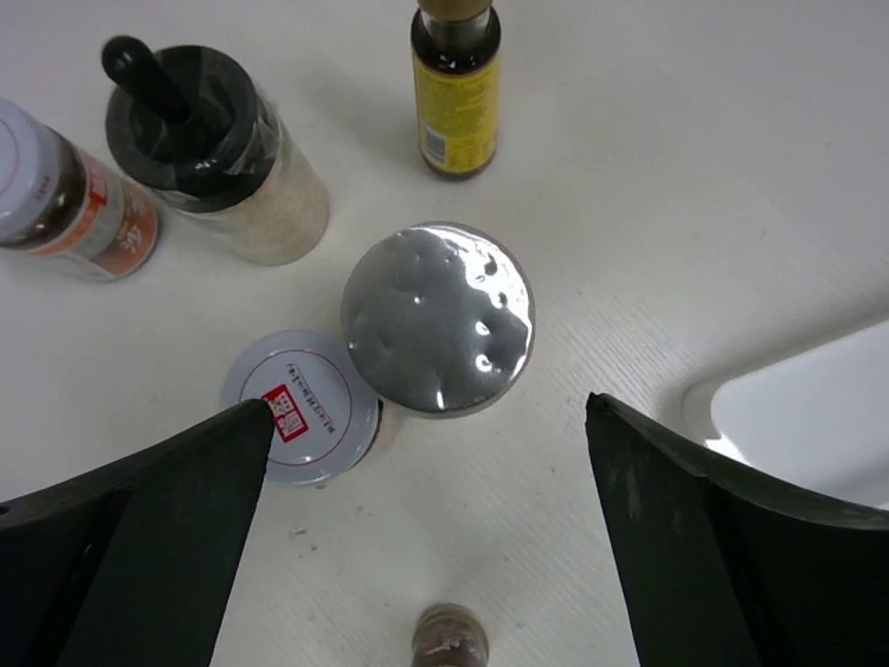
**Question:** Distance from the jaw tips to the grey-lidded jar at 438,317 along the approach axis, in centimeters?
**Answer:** 2.4

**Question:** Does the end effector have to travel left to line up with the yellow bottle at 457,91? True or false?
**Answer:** false

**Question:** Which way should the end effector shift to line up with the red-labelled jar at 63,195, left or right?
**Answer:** left

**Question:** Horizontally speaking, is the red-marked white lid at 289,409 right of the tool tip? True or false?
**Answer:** false

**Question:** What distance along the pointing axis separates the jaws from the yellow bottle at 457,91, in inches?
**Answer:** 5.7

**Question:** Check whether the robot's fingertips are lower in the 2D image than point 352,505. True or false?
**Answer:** false

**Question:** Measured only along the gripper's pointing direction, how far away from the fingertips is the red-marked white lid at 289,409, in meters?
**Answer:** 0.033

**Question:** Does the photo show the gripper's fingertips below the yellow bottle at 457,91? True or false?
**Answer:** true

